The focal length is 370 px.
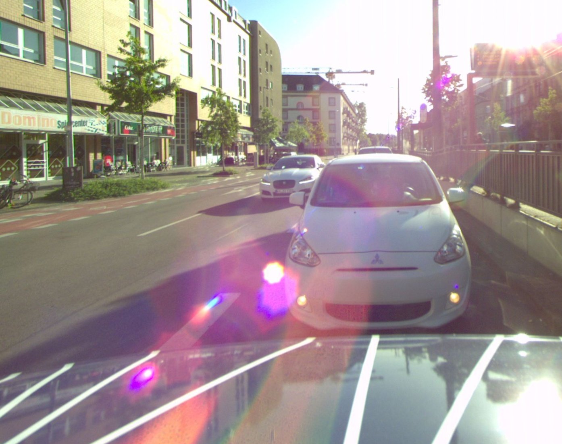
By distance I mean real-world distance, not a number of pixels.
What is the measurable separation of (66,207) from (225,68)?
31467 millimetres

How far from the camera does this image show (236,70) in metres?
45.2

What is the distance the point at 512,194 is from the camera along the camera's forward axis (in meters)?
4.88

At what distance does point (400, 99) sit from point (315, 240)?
4139 centimetres

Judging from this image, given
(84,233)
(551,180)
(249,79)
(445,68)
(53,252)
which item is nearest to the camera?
(551,180)

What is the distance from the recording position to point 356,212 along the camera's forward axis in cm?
480

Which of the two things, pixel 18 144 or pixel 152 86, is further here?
pixel 18 144

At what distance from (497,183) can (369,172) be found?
2743 mm

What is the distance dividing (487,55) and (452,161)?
2931 millimetres

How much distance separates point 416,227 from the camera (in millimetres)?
3306

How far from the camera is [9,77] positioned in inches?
799

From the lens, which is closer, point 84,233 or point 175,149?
point 84,233

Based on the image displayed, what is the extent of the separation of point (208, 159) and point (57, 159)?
717 inches

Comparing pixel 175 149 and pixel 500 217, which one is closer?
pixel 500 217

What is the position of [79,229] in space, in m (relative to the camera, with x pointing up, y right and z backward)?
(-0.02, -4.61, -10.62)

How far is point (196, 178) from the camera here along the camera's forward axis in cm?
2706

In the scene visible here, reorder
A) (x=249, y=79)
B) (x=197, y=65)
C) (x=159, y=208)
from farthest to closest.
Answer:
(x=249, y=79), (x=197, y=65), (x=159, y=208)

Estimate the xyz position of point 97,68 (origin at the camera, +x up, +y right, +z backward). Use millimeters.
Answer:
(9839, -11102, -25387)

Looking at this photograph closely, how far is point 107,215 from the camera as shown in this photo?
12.7 meters

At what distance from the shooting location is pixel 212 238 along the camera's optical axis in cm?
816

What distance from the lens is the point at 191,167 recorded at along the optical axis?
125 feet

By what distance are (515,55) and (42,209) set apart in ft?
51.6

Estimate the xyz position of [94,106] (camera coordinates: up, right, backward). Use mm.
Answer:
(7433, -11129, -25704)
